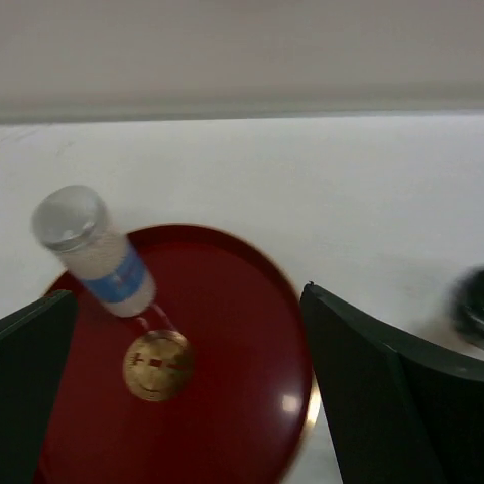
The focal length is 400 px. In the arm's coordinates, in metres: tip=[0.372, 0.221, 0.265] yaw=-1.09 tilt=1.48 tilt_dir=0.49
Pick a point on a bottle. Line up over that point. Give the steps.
Bottle: pixel (72, 221)
Spot straight below the gripper: (257, 422)
Error right in the picture: about -0.118 m
Error up in the picture: about 0.128 m
Picture right, in the arm's axes = (cos(yaw), sin(yaw)) = (cos(-1.09), sin(-1.09)) = (0.462, -0.887)
Picture up, in the arm's axes = (-sin(yaw), cos(yaw)) = (0.887, 0.462)
Move = error right * picture right + error up * picture up = -0.118 * (0.462, -0.887) + 0.128 * (0.887, 0.462) = (0.059, 0.164) m
New position = tip + move = (0.372, 0.221) + (0.059, 0.164) = (0.431, 0.385) m
Length of the move = sqrt(0.059^2 + 0.164^2) = 0.174 m
Lined up to begin with (within 0.02 m)? 0.174 >= 0.02, so no
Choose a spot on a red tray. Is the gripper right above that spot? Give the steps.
Red tray: pixel (200, 402)
Spot straight below the gripper: (257, 422)
Error right in the picture: about -0.050 m
Error up in the picture: about 0.021 m
Picture right, in the arm's axes = (cos(yaw), sin(yaw)) = (cos(-1.09), sin(-1.09)) = (0.462, -0.887)
Picture up, in the arm's axes = (-sin(yaw), cos(yaw)) = (0.887, 0.462)
Move = error right * picture right + error up * picture up = -0.050 * (0.462, -0.887) + 0.021 * (0.887, 0.462) = (-0.004, 0.054) m
New position = tip + move = (0.372, 0.221) + (-0.004, 0.054) = (0.368, 0.275) m
Length of the move = sqrt((-0.004)^2 + 0.054^2) = 0.054 m
Lined up (within 0.02 m)? 0.054 >= 0.02, so no
